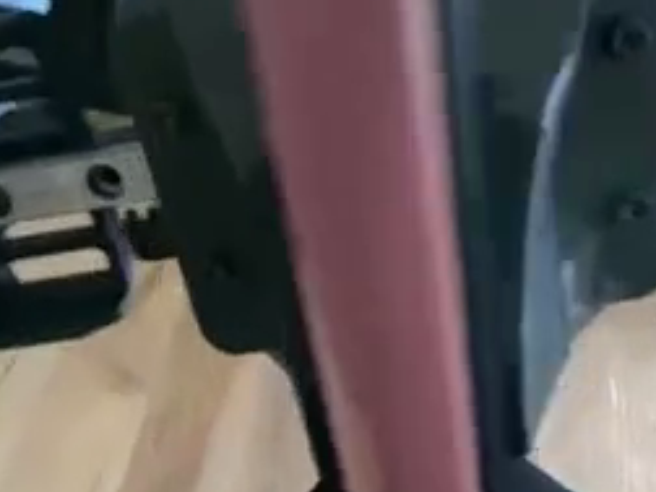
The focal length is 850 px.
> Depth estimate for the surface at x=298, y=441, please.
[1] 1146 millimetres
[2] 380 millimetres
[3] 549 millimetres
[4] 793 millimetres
2
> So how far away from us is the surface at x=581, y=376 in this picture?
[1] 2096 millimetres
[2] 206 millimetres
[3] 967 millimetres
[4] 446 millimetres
4
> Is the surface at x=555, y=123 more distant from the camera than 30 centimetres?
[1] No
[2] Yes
1
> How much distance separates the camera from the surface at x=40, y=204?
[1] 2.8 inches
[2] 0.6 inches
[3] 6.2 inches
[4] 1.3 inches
3
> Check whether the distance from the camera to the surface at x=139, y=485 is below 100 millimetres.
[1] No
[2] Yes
1
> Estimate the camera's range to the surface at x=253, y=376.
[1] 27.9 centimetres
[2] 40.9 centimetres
2
